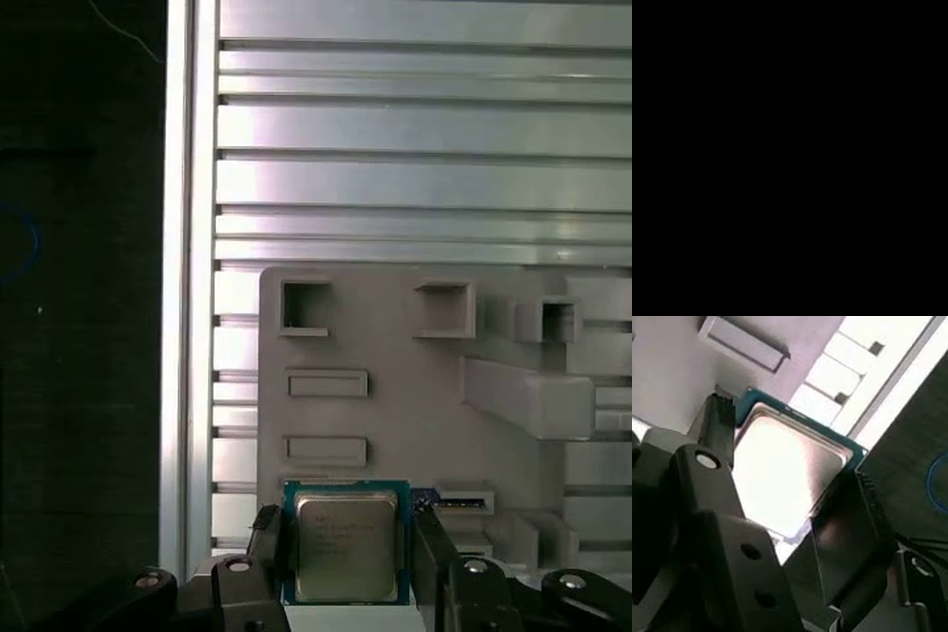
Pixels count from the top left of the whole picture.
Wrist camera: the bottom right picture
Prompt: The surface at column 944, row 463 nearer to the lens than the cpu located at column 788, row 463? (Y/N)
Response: N

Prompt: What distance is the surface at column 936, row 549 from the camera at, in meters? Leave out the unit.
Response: 1.475

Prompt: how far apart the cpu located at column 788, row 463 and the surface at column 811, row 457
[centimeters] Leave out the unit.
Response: 0.6

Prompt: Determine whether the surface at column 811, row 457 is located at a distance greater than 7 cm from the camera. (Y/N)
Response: Y

